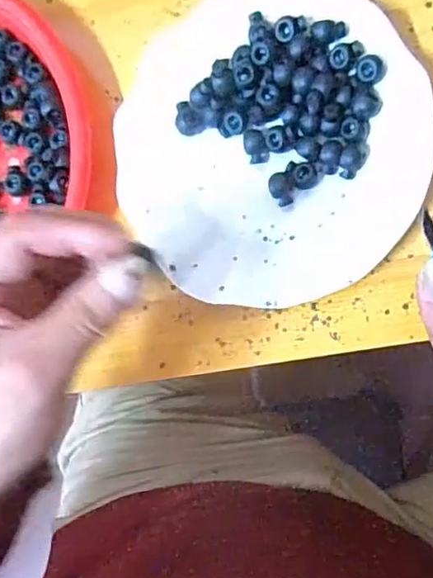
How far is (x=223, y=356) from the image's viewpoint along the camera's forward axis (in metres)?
0.372

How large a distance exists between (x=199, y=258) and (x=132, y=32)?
160mm

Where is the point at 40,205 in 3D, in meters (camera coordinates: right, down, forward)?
(-0.113, -0.052, 0.400)

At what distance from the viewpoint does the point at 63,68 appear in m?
0.392

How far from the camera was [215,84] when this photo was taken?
36.6 centimetres

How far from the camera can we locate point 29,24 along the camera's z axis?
0.404 m

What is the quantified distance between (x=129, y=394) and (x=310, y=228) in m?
0.235

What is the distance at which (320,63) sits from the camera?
353mm

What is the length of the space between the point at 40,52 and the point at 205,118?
0.118 meters

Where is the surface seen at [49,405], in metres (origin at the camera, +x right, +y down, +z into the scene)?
(-0.067, 0.047, 0.238)

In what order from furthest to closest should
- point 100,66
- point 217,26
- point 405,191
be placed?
point 100,66 > point 217,26 > point 405,191

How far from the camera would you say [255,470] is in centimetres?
45.0

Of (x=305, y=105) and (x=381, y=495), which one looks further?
(x=381, y=495)

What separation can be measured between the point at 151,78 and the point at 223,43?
48 millimetres

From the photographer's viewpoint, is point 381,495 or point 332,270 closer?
point 332,270

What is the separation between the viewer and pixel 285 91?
0.357 meters

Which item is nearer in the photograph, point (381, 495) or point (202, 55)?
point (202, 55)

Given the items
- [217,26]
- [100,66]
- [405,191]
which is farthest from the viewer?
[100,66]

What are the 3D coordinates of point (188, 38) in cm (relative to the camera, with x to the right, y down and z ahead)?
(-1.5, -14.7, 37.6)

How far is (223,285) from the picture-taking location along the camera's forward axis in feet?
1.163

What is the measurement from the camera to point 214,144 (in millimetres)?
386

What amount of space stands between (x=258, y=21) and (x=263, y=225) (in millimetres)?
117

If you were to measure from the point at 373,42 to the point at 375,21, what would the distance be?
0.45 inches
